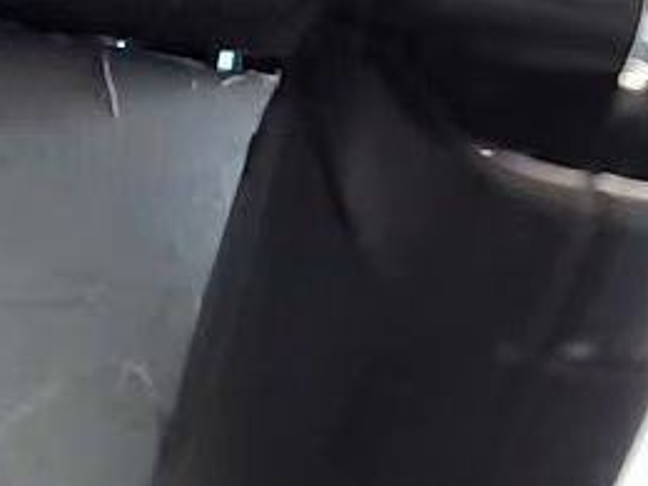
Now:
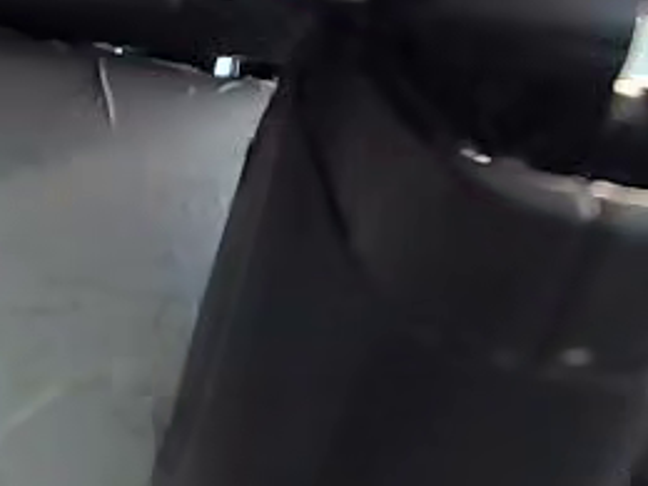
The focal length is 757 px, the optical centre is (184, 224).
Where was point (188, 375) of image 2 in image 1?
on the gripper
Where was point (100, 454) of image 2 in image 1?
moved
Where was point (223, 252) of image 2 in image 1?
on the gripper
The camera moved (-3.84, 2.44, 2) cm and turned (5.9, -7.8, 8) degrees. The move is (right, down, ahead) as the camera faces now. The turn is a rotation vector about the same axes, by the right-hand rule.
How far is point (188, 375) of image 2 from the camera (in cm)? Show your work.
In image 1: it moves with the camera, so can't triangulate
Estimated depth ~ 7.3 cm
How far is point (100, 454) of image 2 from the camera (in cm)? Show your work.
In image 1: it moved, so can't triangulate
Estimated depth ~ 7.7 cm
